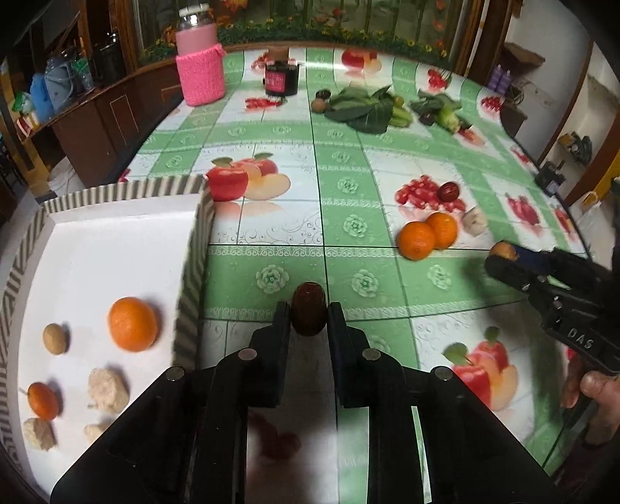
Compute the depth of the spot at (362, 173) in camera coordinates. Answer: 235 mm
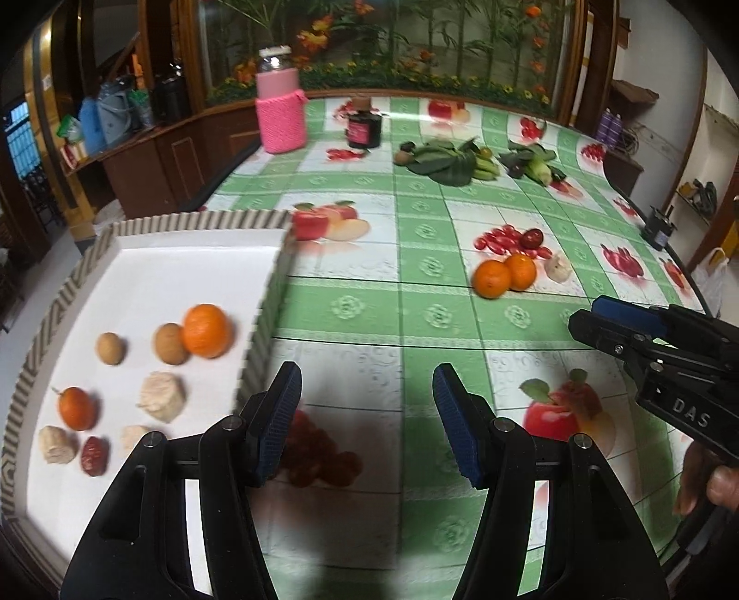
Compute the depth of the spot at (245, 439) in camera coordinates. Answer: 71 mm
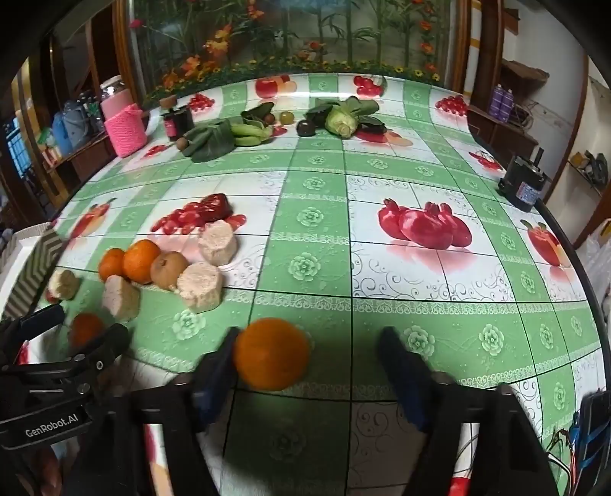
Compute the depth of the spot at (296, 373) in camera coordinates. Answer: 93 mm
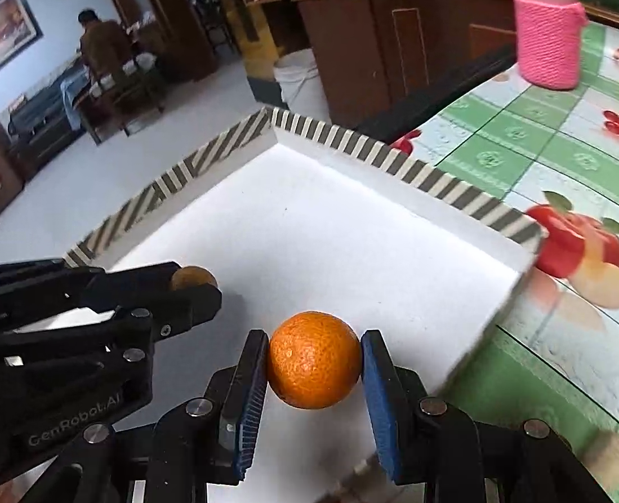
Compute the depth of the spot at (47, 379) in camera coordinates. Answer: 73 mm
